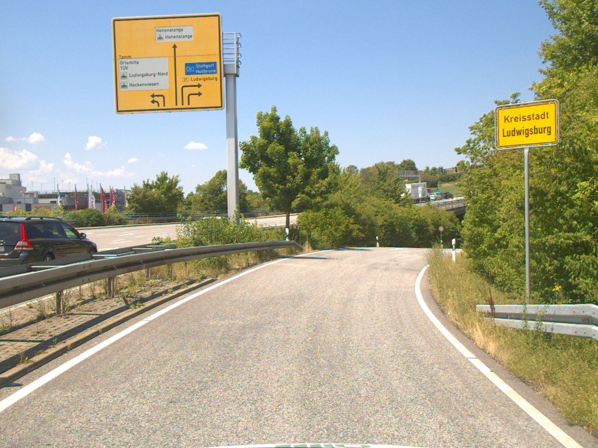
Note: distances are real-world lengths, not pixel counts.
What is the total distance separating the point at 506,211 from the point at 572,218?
193 cm

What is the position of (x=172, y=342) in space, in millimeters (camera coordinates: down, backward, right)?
(1412, -7558, -1581)

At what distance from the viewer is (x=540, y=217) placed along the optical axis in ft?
33.8

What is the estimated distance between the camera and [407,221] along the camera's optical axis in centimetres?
5759

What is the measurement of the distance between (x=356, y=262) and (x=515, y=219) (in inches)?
522

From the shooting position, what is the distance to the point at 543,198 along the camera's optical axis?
9.76m

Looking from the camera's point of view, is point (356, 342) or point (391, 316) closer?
point (356, 342)

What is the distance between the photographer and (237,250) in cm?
1930

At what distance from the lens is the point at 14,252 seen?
13.5 metres

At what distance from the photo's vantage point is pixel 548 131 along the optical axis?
30.3ft

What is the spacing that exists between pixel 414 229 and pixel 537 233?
53.1 metres

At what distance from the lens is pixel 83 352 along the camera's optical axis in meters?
6.81

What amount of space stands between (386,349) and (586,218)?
14.6 feet

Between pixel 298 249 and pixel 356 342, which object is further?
pixel 298 249

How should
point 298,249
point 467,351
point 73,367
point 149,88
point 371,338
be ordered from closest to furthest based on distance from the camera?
point 73,367 → point 467,351 → point 371,338 → point 149,88 → point 298,249

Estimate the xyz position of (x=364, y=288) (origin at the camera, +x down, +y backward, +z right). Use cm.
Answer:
(147, -1445, 157)

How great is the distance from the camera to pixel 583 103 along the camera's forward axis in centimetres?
958

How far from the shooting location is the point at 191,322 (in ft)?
29.6

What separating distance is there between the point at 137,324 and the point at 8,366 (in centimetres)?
287

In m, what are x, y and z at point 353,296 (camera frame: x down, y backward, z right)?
(1.45, -12.71, 1.14)

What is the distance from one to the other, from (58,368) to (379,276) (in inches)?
500

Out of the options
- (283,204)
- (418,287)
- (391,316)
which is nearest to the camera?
(391,316)

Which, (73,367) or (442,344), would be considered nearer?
(73,367)
